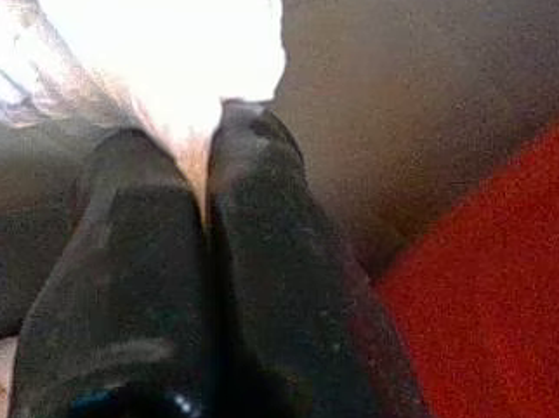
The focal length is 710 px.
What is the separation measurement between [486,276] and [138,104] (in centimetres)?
19.7

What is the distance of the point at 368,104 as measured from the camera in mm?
310

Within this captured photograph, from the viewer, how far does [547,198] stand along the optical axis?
21.8 cm

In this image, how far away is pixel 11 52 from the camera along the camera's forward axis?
0.284 ft

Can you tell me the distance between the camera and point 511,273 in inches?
9.46

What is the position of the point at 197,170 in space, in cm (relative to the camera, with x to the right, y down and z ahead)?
(-0.9, -0.4, 7.7)

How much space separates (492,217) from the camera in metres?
0.26

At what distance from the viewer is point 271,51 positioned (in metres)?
0.10

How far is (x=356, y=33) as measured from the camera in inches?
10.54

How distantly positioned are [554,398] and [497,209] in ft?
0.21

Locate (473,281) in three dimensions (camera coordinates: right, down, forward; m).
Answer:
(0.070, 0.027, 0.268)

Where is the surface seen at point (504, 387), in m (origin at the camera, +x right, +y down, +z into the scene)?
(0.079, 0.065, 0.263)

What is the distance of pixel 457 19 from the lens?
25.7 centimetres

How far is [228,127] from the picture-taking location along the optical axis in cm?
8.4
